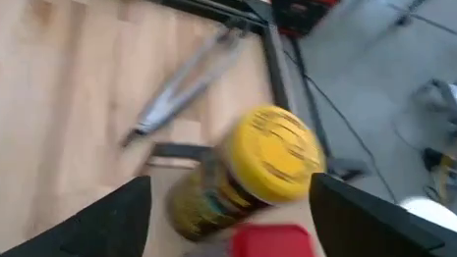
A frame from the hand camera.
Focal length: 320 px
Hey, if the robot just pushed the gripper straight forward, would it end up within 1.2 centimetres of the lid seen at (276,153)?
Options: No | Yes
No
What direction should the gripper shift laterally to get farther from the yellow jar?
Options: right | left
left
